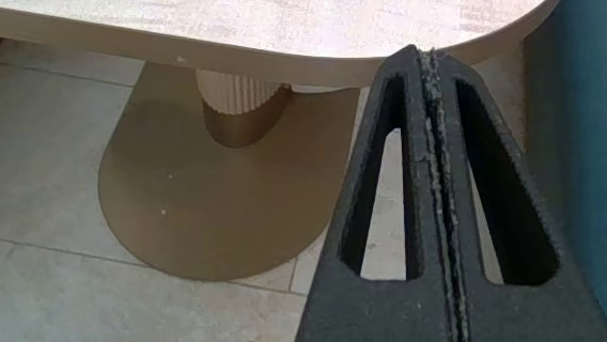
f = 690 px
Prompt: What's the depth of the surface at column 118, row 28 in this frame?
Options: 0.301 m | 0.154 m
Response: 0.301 m

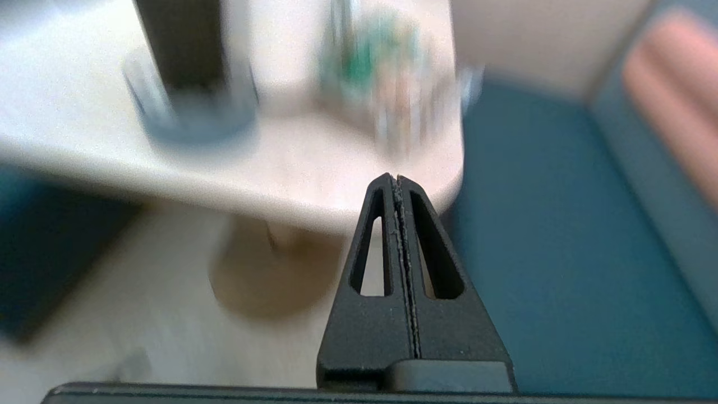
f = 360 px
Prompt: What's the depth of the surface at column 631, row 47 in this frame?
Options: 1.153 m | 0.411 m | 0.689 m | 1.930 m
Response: 1.153 m

